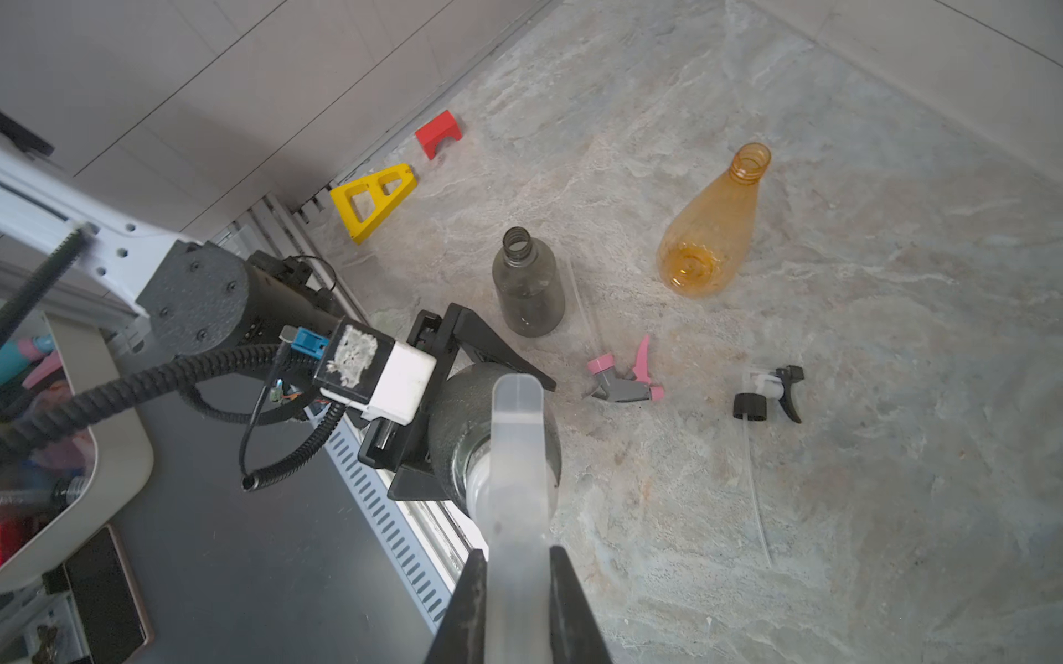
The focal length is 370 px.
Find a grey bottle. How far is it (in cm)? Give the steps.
Position in the image: (526, 275)
Opposite edges: (496, 288), (558, 274)
Span in pixels = √((558 − 496)² + (288 − 274)²) = 64 px
Real span ≈ 6.8 cm
Depth = focal length × real span ÷ span in pixels = 370 × 6.8 ÷ 64 = 39.3 cm
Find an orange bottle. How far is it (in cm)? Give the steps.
Position in the image: (703, 247)
Opposite edges: (678, 293), (759, 143)
Span in pixels = √((759 − 678)² + (293 − 143)²) = 170 px
Real span ≈ 18.1 cm
Depth = focal length × real span ÷ span in pixels = 370 × 18.1 ÷ 170 = 39.4 cm
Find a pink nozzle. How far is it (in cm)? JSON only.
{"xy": [603, 363], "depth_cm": 43.6}
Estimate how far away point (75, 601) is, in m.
0.48
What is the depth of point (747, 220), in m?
0.36
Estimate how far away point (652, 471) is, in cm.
42.5
